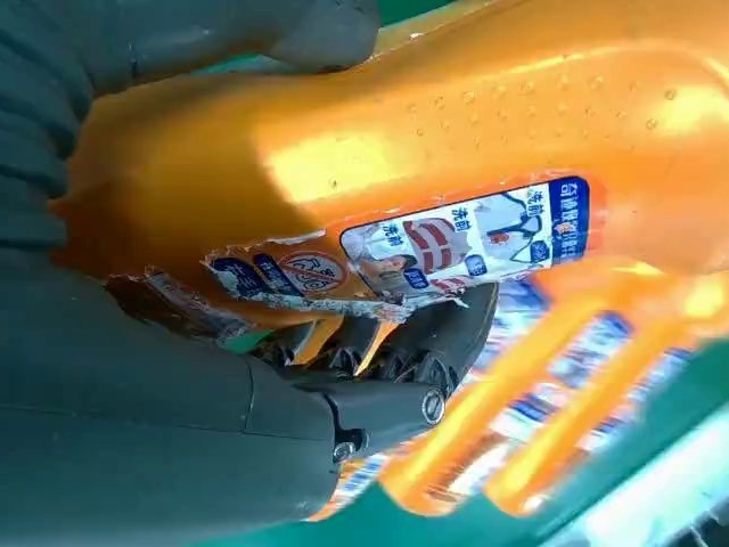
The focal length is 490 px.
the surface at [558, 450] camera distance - 14 inches
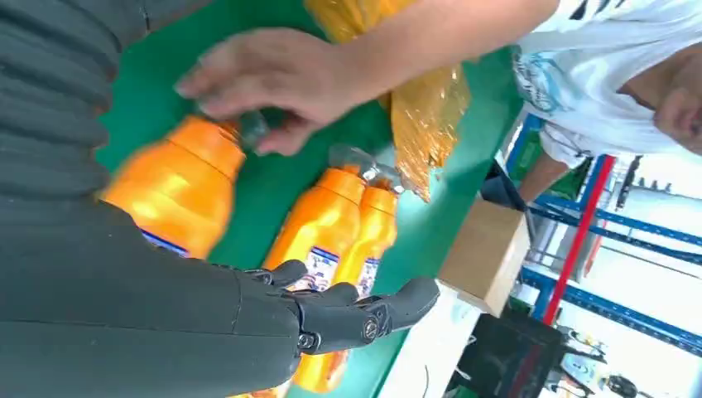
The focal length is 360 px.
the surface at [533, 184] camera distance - 37 inches
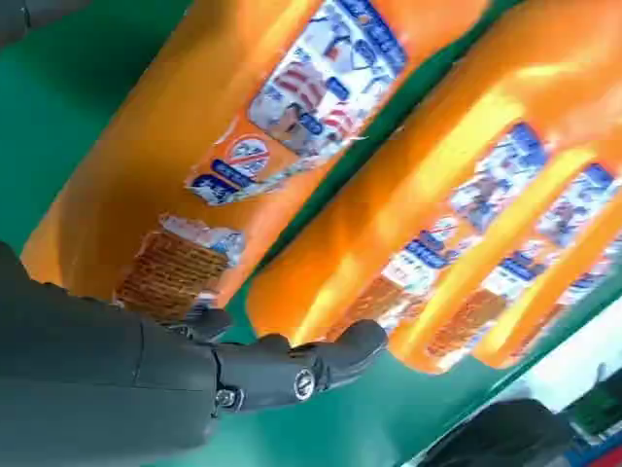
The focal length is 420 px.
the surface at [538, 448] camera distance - 29 inches
